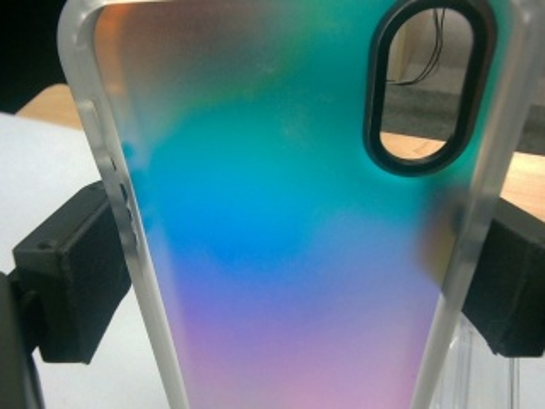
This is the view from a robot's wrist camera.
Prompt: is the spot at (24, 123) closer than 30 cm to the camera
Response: Nope

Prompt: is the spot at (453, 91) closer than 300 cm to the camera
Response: Yep

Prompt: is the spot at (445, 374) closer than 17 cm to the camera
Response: Nope

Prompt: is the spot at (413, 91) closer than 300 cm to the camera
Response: Yep

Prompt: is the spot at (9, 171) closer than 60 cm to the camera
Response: Yep

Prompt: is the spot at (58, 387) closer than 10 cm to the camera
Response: Nope

